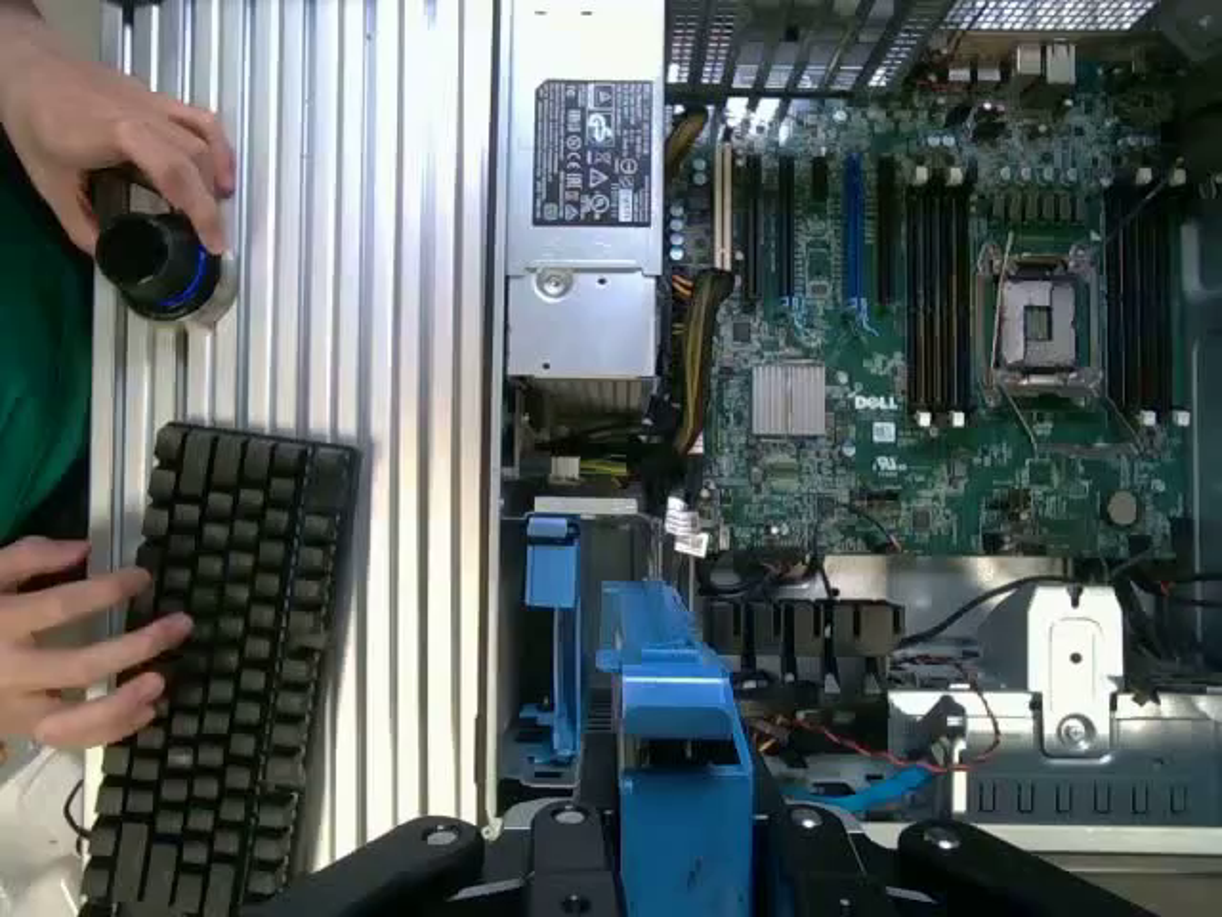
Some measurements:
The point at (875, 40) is 7 centimeters above the work surface.
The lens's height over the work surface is 48 centimeters.
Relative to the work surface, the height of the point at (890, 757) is 11 centimeters.
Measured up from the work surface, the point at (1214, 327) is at 4 centimeters.
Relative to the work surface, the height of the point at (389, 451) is 0 centimeters.
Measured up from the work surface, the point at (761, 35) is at 7 centimeters.
